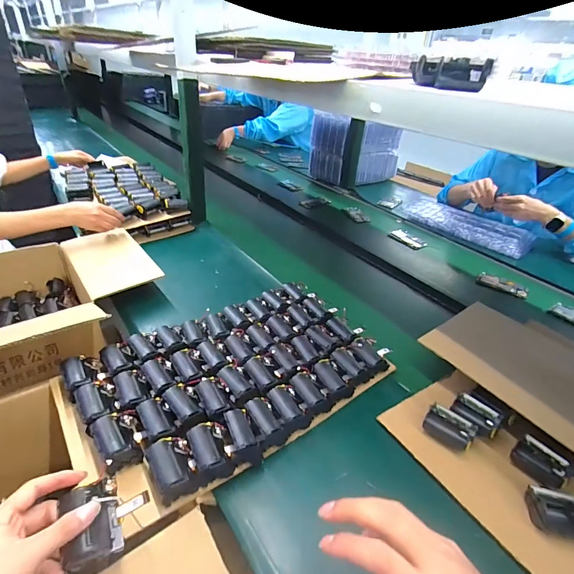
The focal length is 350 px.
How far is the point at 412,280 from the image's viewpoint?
3.126 ft

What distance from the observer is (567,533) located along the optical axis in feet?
1.39

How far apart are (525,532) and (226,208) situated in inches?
46.11

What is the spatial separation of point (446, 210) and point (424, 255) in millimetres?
317

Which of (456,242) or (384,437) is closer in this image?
(384,437)

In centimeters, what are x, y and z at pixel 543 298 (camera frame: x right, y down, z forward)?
(68.0, 3.0, 93.3)

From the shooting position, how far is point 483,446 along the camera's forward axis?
1.744ft

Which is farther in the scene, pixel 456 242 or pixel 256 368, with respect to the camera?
pixel 456 242

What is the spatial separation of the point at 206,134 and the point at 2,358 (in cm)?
174.9

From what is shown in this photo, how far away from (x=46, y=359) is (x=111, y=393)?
0.907ft

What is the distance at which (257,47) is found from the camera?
1.00 metres

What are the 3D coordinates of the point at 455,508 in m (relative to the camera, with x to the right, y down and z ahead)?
(0.215, 0.283, 0.449)

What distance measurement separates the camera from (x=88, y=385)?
517mm

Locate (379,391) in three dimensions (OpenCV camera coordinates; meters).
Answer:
(0.162, 0.183, 0.617)

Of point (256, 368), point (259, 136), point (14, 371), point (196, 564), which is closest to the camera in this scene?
point (196, 564)

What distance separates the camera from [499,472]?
19.26 inches

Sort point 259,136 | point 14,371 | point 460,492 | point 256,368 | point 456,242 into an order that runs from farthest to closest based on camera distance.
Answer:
1. point 259,136
2. point 456,242
3. point 14,371
4. point 256,368
5. point 460,492

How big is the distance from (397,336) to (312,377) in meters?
0.24

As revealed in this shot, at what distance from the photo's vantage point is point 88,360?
0.57 meters

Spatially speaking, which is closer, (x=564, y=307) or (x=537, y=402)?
(x=537, y=402)

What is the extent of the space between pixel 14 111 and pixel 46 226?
27.86 inches

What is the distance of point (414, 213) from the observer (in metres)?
1.28

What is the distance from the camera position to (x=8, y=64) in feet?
3.74
